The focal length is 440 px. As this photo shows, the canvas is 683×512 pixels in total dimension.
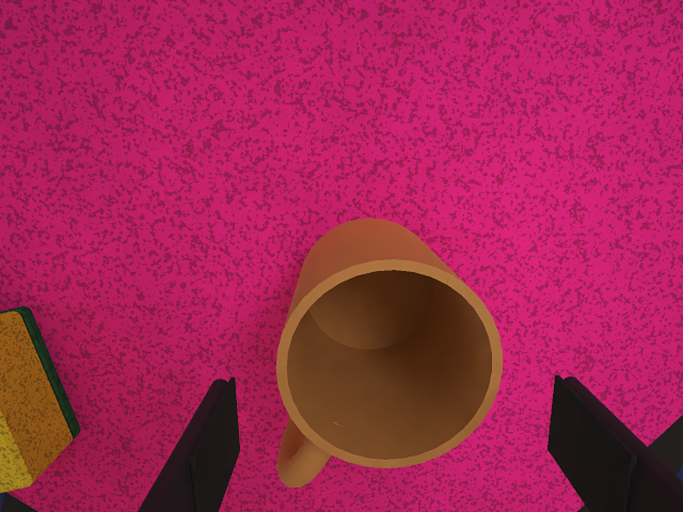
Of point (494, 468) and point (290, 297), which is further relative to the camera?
point (494, 468)

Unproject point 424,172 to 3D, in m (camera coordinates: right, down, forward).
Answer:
(0.037, -0.037, 0.196)

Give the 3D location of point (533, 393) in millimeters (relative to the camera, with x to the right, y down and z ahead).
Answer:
(95, 68, 221)

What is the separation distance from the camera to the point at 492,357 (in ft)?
0.416

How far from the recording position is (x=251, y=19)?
0.182 metres

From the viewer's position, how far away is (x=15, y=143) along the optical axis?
19.1 cm

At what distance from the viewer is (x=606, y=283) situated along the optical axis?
20.9cm

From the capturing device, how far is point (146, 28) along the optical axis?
0.597 feet

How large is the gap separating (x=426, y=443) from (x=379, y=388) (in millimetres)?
39

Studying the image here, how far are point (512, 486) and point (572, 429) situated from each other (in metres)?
0.152

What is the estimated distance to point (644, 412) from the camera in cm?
22.4

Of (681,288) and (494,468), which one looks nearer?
(681,288)

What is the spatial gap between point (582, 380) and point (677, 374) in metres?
0.047

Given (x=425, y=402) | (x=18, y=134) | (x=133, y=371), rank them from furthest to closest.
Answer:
1. (x=133, y=371)
2. (x=18, y=134)
3. (x=425, y=402)

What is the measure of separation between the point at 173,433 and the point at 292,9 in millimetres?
205

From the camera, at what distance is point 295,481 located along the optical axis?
0.489 ft

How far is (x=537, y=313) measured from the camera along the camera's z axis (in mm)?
211

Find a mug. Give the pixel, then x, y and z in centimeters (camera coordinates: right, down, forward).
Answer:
(381, 354), at (1.8, 4.5, 20.3)
